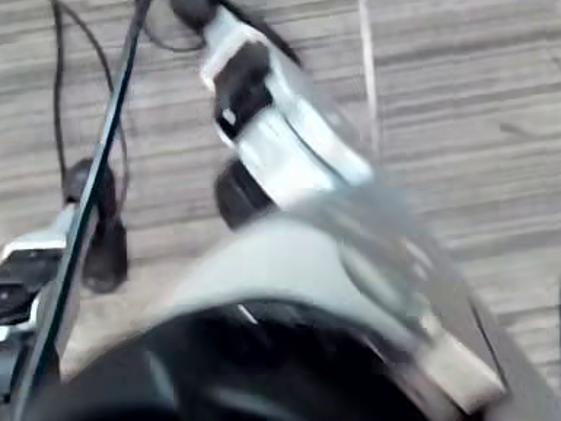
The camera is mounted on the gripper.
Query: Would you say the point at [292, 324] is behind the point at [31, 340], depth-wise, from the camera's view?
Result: no
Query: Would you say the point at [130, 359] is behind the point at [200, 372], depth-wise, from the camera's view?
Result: yes
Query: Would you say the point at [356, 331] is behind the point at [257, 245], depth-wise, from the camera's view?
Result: no
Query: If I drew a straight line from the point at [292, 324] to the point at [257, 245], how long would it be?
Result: 0.13m
